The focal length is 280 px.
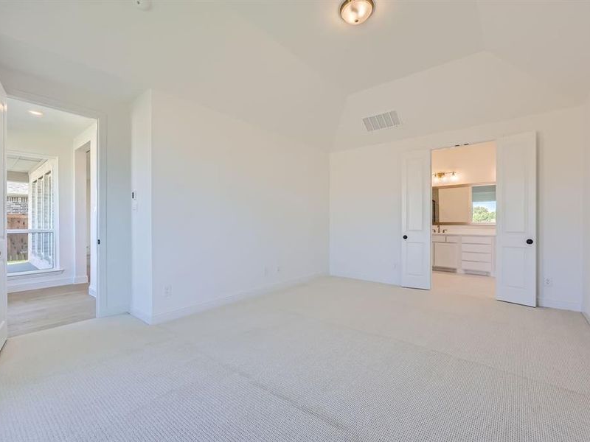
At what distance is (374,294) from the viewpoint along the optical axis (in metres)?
4.38

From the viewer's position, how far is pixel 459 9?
2655mm

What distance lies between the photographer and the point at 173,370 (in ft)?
7.11

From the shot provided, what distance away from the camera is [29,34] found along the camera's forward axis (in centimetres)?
235

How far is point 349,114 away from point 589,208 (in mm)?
3341

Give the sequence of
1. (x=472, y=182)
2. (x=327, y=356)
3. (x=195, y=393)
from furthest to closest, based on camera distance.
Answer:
1. (x=472, y=182)
2. (x=327, y=356)
3. (x=195, y=393)

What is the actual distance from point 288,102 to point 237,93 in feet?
2.71

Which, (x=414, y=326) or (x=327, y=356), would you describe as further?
(x=414, y=326)

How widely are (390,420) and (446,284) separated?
4.10 meters

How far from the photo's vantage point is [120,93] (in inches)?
128

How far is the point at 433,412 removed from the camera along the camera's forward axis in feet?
5.41

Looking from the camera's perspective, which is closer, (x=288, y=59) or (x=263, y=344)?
(x=263, y=344)

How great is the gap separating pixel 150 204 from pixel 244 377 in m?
2.14

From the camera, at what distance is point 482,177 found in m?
6.20

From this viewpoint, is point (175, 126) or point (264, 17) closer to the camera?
point (264, 17)

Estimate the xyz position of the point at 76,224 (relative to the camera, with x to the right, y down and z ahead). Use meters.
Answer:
(-4.01, 0.06, 5.26)

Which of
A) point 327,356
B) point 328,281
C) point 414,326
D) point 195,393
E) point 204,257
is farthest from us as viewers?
point 328,281

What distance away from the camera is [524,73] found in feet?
10.7

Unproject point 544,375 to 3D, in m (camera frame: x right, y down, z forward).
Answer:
(1.82, 1.12, 2.04)

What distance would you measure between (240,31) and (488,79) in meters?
3.02

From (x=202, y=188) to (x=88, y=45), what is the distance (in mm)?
1722

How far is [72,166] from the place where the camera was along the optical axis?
5.25m

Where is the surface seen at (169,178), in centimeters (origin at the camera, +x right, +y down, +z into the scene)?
(-146, -49, 332)
